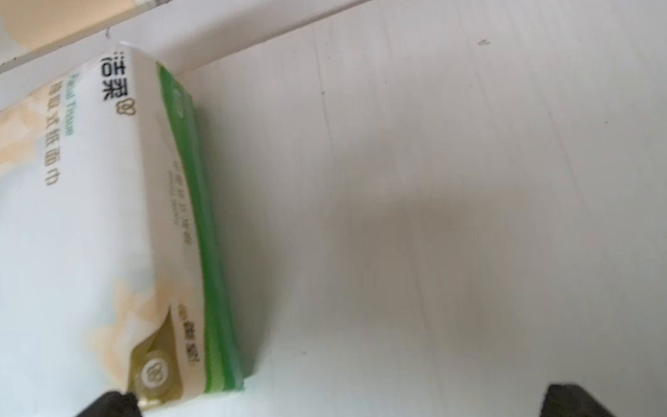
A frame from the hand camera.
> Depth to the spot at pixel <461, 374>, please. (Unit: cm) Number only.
15.1
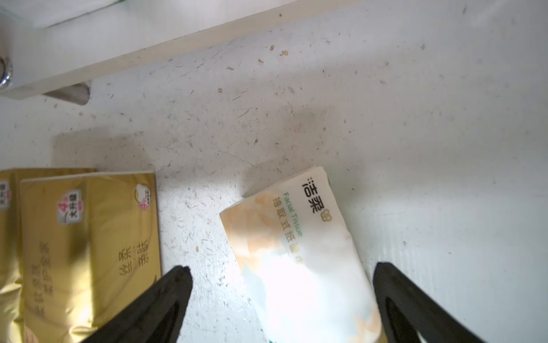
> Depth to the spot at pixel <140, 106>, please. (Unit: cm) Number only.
22.9
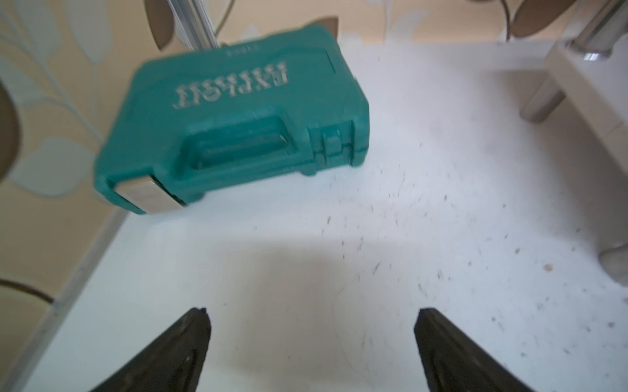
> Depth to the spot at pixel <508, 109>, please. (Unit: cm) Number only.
25.2
